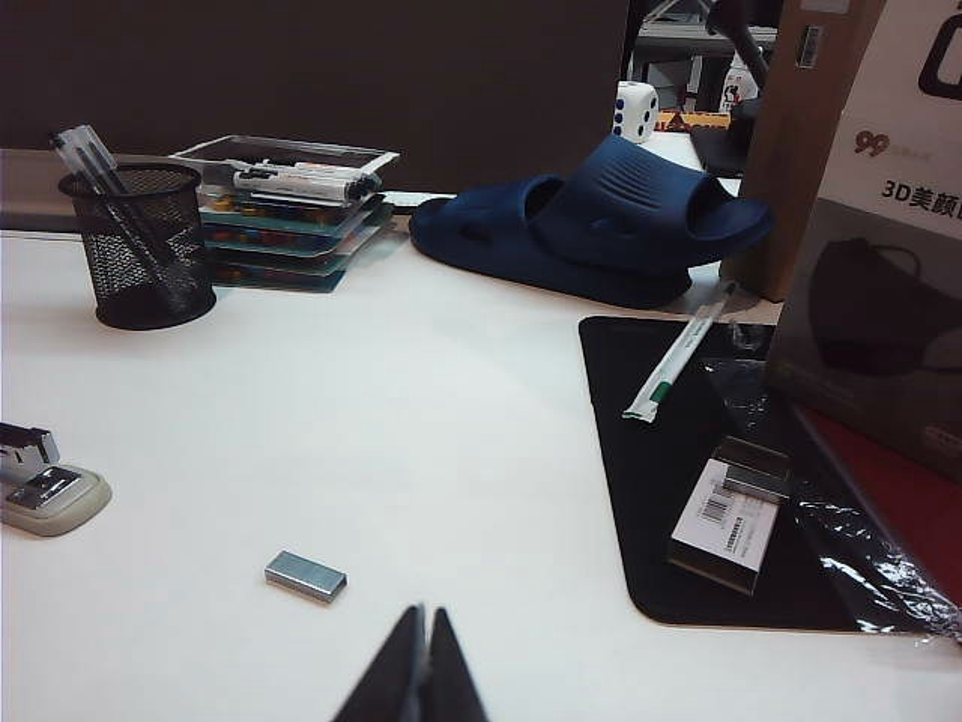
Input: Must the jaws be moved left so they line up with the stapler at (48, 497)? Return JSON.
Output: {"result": true}
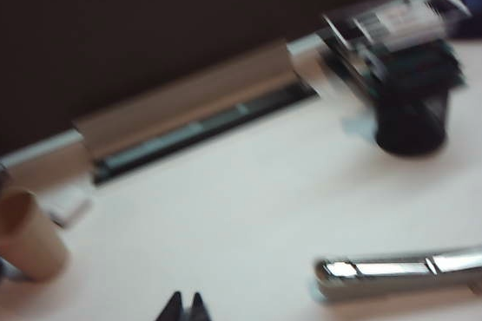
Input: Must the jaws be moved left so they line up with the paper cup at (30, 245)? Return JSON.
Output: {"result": true}
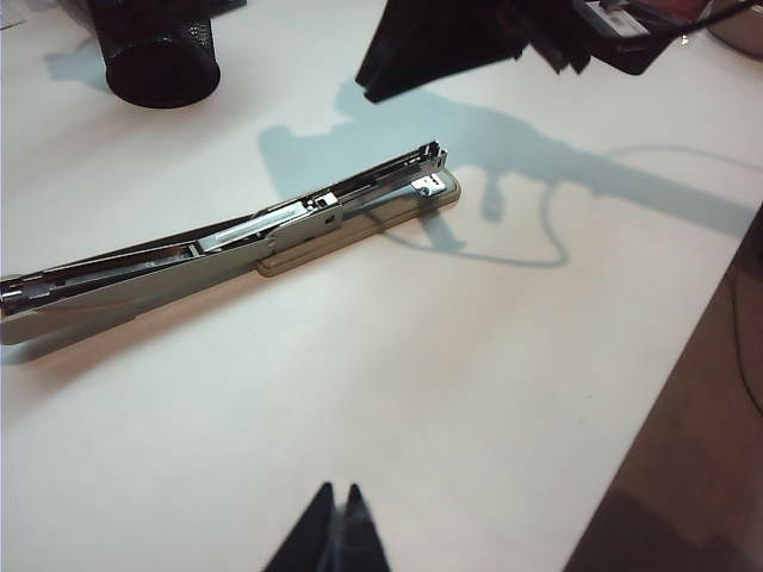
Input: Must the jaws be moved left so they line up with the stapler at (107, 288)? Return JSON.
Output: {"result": true}
